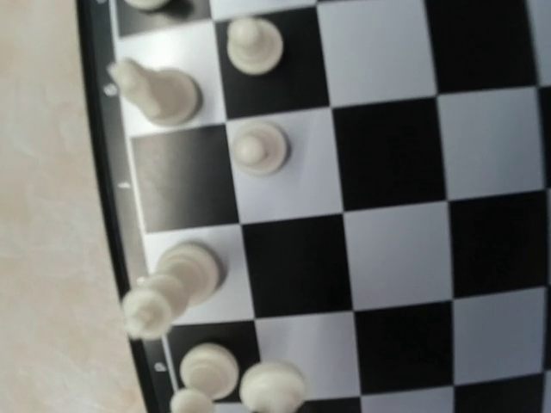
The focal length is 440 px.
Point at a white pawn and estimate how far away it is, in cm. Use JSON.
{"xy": [255, 40], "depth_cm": 10.5}
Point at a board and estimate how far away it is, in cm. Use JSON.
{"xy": [385, 261], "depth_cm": 13.1}
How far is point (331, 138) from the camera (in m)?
0.128
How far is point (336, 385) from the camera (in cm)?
13.9
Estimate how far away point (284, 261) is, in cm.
13.5
